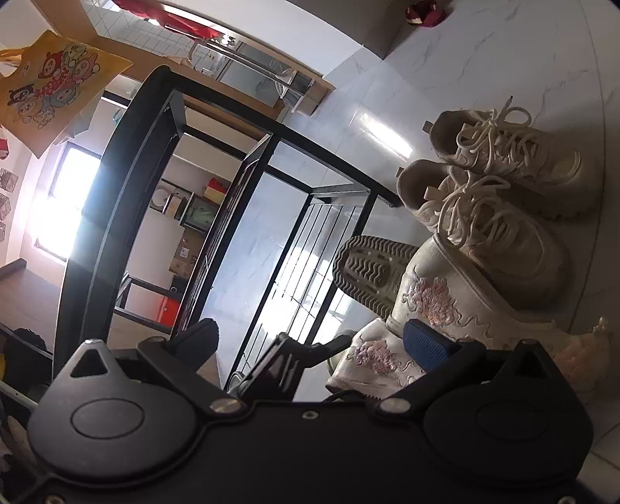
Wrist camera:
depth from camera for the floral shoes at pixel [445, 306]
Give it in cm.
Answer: That's 22.7 cm.
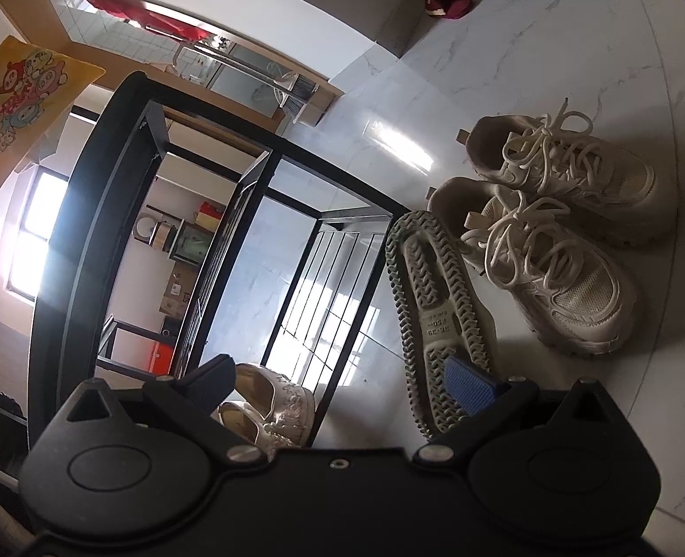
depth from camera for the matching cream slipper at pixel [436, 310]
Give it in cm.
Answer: That's 31.0 cm.
